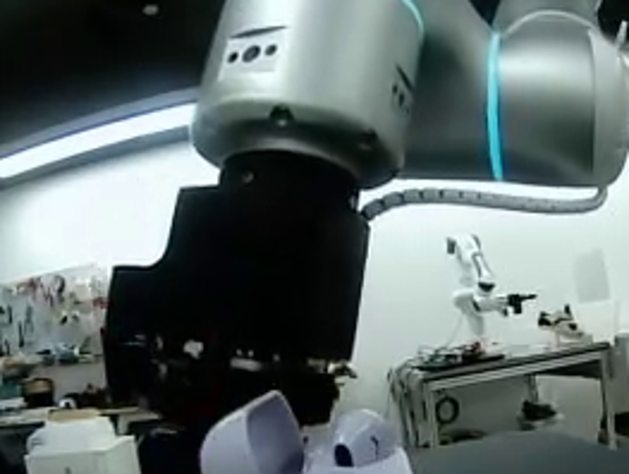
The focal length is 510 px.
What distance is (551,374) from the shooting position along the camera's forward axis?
273.4cm

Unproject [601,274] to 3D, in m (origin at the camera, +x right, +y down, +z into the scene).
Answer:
(1.658, 0.165, 2.595)

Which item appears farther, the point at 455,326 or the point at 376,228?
the point at 376,228

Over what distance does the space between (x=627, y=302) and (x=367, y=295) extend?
1.803 meters

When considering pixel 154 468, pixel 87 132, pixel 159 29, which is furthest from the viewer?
pixel 159 29

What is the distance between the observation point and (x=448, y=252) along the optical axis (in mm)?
2992

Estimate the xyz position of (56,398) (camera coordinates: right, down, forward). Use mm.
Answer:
(-1838, 1041, 3075)

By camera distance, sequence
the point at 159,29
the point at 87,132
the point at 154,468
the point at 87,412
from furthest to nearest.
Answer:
the point at 159,29 → the point at 87,132 → the point at 154,468 → the point at 87,412

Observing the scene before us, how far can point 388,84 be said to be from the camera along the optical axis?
0.645 feet

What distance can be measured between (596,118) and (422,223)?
9.906ft

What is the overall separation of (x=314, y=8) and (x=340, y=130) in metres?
0.054

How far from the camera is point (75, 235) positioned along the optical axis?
3.406 m

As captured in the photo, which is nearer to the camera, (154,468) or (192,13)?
(154,468)

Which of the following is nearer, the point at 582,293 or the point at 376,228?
the point at 582,293

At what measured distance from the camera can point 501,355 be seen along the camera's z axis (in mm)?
2168

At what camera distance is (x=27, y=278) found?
334.3 cm

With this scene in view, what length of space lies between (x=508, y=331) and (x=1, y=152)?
3546 millimetres

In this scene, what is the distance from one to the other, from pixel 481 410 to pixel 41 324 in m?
3.066

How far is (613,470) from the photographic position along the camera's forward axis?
1.242 ft

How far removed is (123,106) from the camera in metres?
3.124

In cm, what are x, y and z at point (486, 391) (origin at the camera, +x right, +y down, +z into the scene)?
(105.7, 93.3, 286.8)

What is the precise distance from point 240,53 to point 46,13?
352.6cm

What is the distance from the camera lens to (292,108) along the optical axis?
7.13 inches
